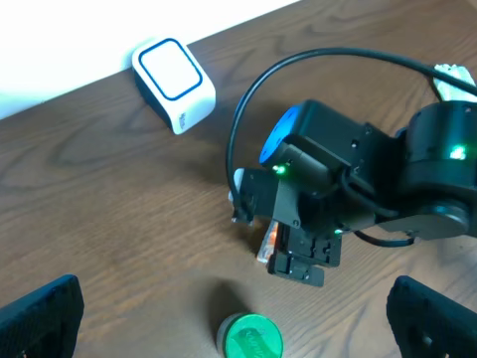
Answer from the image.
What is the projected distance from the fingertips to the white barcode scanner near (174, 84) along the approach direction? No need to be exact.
Around 42 centimetres
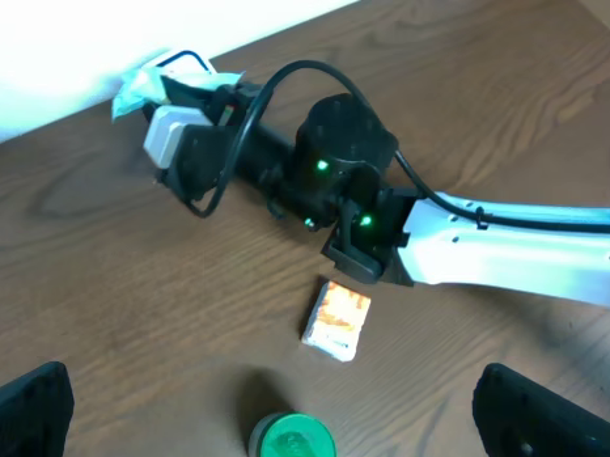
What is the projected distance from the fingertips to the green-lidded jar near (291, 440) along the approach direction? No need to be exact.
Around 17 centimetres
